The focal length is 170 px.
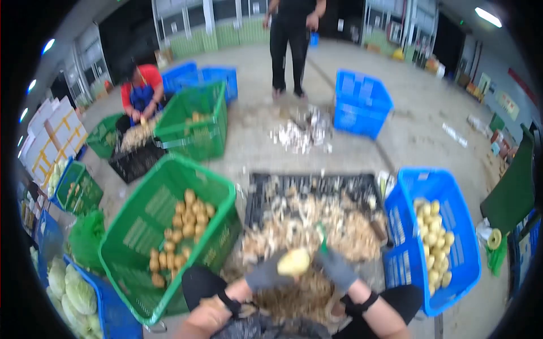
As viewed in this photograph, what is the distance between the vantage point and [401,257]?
1.834 feet

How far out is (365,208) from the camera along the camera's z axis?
2.051 ft

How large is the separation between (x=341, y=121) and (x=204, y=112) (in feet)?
3.947

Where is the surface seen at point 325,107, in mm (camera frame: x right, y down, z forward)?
(408, -596, 1537)

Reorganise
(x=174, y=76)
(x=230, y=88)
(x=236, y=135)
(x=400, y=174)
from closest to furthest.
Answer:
(x=400, y=174) → (x=236, y=135) → (x=230, y=88) → (x=174, y=76)

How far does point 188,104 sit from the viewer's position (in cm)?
136.9

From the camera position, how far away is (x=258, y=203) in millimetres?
648

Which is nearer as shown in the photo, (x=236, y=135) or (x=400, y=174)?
(x=400, y=174)

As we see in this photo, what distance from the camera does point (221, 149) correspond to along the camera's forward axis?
1.118m

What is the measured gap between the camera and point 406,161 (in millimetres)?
1125

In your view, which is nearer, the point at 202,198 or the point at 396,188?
the point at 396,188

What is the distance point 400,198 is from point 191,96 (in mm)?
1770

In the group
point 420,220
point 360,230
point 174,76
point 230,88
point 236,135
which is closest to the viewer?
point 360,230

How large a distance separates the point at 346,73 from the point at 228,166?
1.324 meters

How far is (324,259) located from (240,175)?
0.840 meters

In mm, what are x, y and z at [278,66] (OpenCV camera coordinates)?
(-36, -1074, 1556)

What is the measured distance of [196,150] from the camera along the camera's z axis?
3.476 ft

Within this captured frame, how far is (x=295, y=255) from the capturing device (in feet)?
1.100

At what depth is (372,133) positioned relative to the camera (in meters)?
1.237

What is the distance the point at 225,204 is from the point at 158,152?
1061mm

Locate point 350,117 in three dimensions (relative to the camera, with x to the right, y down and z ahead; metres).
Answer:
(0.526, -0.412, 1.221)

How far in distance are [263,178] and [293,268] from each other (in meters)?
0.452
